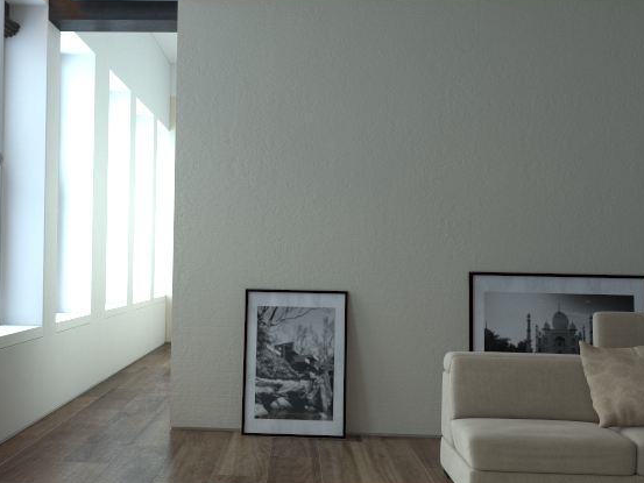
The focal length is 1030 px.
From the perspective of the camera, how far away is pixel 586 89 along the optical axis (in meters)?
7.18

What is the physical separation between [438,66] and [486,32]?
0.39 m

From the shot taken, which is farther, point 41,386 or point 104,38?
point 104,38

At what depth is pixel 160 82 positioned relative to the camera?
1350 cm

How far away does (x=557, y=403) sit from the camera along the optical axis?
5.45 m

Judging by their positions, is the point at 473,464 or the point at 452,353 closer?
the point at 473,464

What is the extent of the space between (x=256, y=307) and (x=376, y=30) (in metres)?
2.05

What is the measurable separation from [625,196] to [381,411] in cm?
218

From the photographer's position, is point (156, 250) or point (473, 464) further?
point (156, 250)

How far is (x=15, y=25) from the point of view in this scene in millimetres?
7258

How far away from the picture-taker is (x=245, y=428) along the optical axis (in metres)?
6.90

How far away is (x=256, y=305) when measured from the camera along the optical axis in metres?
7.06

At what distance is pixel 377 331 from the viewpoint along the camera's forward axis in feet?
23.3

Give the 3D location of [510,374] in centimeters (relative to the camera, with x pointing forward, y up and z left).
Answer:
(552, -70, -99)

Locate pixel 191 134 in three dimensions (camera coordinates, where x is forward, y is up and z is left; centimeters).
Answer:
(711, 74, 90)

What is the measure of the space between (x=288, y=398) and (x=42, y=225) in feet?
7.18

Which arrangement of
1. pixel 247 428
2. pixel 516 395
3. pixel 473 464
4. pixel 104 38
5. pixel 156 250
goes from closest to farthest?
pixel 473 464, pixel 516 395, pixel 247 428, pixel 104 38, pixel 156 250

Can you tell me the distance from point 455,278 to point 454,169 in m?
0.74

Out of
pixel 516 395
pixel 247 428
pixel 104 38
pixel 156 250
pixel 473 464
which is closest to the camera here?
pixel 473 464

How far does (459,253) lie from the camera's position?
23.4 feet

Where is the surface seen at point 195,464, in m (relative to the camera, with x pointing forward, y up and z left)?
(5.83, -1.28, 0.72)

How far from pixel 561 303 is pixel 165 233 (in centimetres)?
837

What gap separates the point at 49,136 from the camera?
24.5ft
